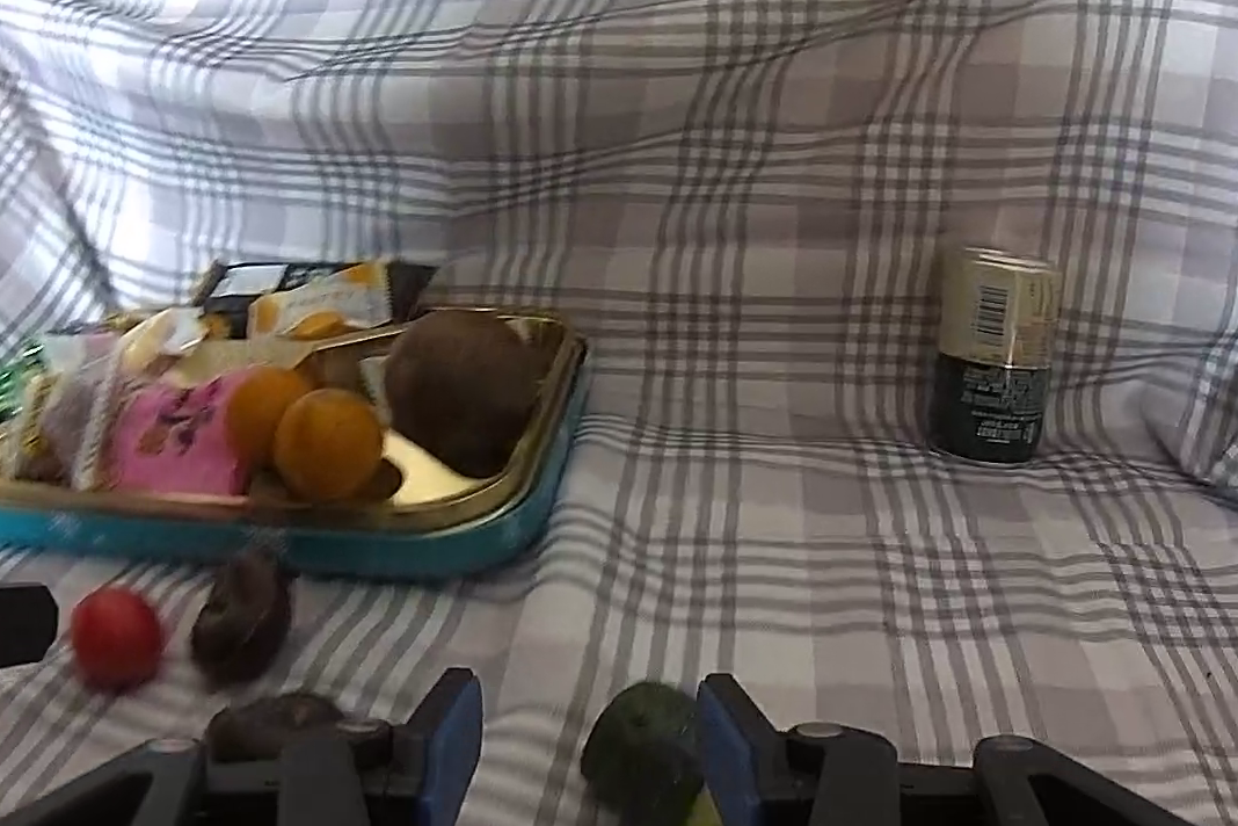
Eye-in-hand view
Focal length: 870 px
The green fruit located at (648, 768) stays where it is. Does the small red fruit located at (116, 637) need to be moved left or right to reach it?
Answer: right
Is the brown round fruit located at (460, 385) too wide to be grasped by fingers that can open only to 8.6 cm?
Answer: no
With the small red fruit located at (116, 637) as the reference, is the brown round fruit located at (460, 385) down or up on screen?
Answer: up
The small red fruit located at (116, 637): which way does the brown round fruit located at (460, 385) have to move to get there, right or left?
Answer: left
